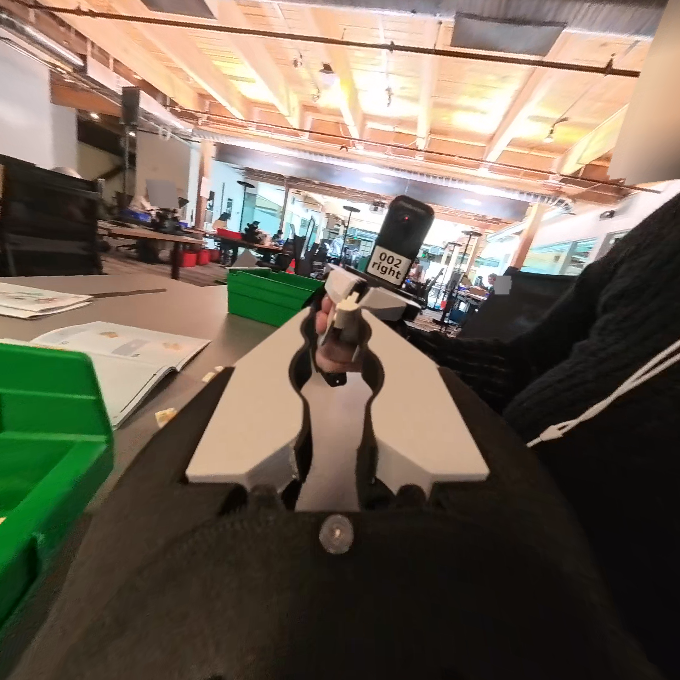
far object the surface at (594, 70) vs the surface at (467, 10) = surface at (594, 70)
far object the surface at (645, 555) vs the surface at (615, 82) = surface at (615, 82)
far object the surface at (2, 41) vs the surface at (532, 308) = surface at (2, 41)
